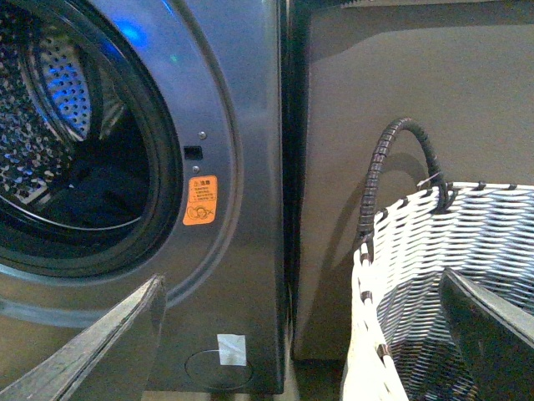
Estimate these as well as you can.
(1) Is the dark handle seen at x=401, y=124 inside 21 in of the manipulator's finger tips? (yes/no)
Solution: yes
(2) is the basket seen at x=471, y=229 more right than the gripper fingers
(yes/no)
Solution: yes
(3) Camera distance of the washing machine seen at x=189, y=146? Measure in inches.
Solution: 12.8 in
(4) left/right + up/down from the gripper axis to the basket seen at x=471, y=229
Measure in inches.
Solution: 8.4 in to the right, 5.2 in down
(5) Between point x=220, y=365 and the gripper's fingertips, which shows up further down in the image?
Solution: point x=220, y=365
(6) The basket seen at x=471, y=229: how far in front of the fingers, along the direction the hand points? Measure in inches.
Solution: 8.7 in
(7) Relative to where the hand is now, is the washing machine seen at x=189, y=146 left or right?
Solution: left
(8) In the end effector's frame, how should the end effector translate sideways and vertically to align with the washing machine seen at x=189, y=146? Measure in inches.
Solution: 3.3 in to the left, 1.7 in down
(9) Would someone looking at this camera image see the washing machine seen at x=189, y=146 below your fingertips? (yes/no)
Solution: no
